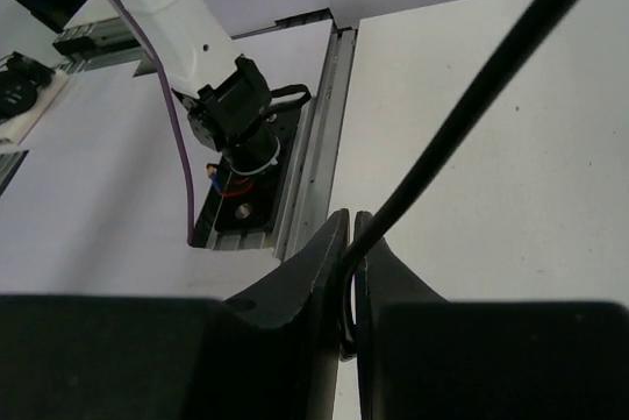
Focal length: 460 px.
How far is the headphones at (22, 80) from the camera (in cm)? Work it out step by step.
Physical size ≈ 11.2 cm
Edges: (5, 119), (32, 59)
Apparent size = √((32 − 5)² + (119 − 59)²) = 66 px
Distance = focal length × physical size ÷ apparent size = 460 × 11.2 ÷ 66 = 78.1 cm
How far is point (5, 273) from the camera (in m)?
0.566
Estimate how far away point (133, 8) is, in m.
0.363
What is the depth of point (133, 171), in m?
0.630
